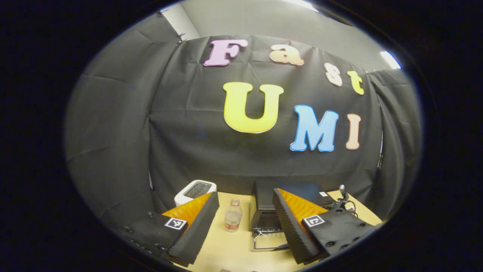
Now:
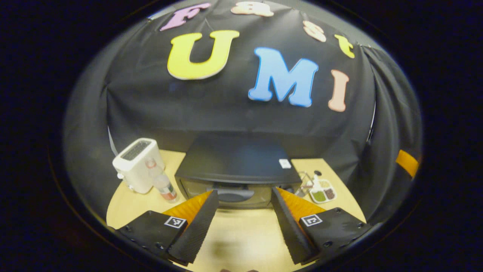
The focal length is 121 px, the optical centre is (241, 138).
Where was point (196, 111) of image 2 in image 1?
[248, 160]
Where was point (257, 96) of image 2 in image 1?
[296, 148]
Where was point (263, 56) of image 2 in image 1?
[301, 113]
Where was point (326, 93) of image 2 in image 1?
[344, 136]
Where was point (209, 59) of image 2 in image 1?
[263, 116]
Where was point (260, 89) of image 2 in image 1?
[299, 142]
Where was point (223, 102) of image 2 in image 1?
[272, 153]
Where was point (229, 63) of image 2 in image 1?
[276, 120]
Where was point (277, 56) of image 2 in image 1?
[310, 112]
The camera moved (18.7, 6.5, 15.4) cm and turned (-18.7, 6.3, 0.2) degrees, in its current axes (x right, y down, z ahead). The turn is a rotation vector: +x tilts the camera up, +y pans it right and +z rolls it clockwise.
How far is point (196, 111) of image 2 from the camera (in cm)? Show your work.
Same point in image 1: (248, 160)
Lens distortion: too large to triangulate
Depth ≈ 55.3 cm
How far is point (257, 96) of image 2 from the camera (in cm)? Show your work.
Same point in image 1: (296, 148)
Lens distortion: too large to triangulate
Depth ≈ 54.3 cm
